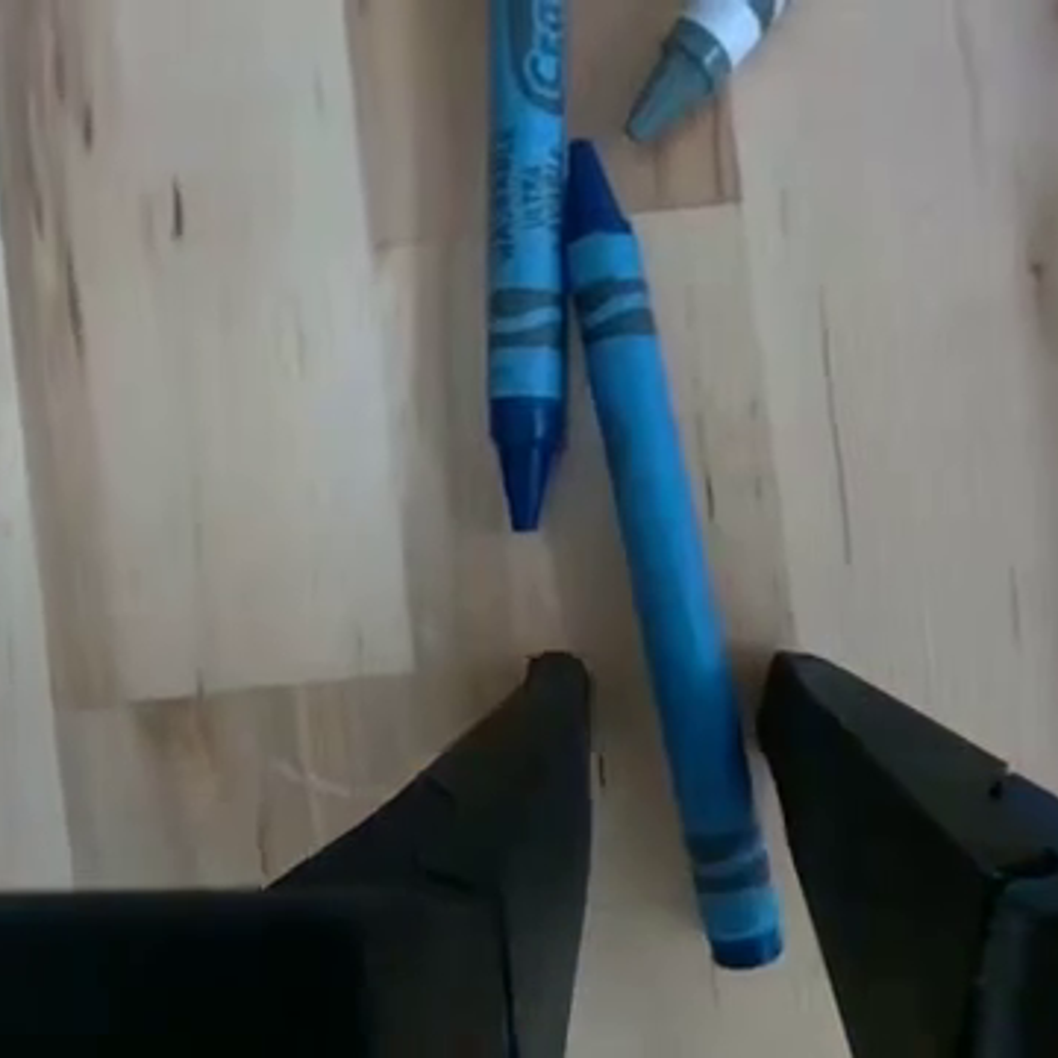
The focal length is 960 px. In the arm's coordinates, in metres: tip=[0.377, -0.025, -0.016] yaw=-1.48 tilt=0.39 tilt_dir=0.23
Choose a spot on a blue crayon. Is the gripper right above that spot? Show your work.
Blue crayon: at (659, 574)
Going straight down, the gripper lands at: (702, 689)
Error right in the image ≈ -0.005 m
Error up in the image ≈ 0.013 m
Image right, in the arm's axes = (cos(yaw), sin(yaw)) = (cos(-1.48), sin(-1.48)) = (0.091, -0.996)
Image up, in the arm's axes = (-sin(yaw), cos(yaw)) = (0.996, 0.091)
Move = error right × image right + error up × image up = -0.005 × (0.091, -0.996) + 0.013 × (0.996, 0.091) = (0.012, 0.006) m
New position = tip + move = (0.377, -0.025) + (0.012, 0.006) = (0.389, -0.019) m
Distance to move = √(0.012² + 0.006²) = 0.013 m
Lined up (within 0.02 m)? 0.013 < 0.02, so yes
